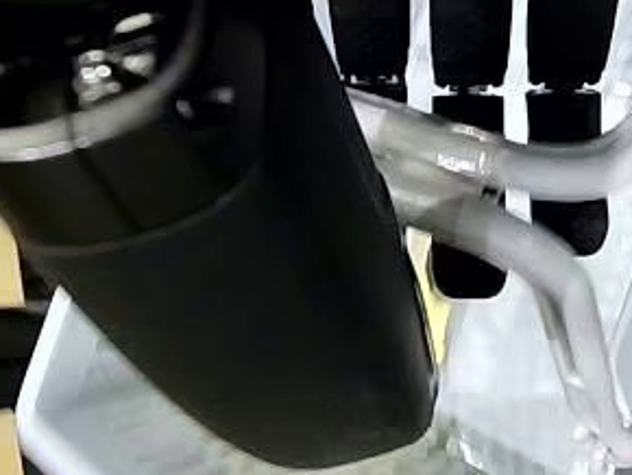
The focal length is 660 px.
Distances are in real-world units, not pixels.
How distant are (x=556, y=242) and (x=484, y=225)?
0.60 inches

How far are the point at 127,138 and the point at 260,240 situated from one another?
16mm

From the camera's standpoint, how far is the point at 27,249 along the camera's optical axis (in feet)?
0.219

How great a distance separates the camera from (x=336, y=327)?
0.246ft

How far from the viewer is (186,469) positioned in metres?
0.345

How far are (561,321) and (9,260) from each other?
0.738 m

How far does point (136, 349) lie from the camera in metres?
0.077

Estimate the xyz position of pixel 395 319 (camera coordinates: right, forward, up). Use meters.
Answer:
(0.010, 0.081, -0.010)

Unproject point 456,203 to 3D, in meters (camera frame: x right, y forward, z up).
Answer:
(0.020, 0.093, 0.005)

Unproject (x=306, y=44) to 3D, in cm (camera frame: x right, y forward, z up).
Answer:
(-0.1, 6.2, 1.8)

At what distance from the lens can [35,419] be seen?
326 millimetres

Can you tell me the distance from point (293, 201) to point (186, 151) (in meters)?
0.012

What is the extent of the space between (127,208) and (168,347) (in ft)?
0.070

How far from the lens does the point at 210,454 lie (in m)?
0.353

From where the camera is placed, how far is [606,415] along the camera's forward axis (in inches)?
5.78

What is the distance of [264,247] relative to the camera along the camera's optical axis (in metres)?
0.064

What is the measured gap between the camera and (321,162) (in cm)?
6.4

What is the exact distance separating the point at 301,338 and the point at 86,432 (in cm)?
29.2
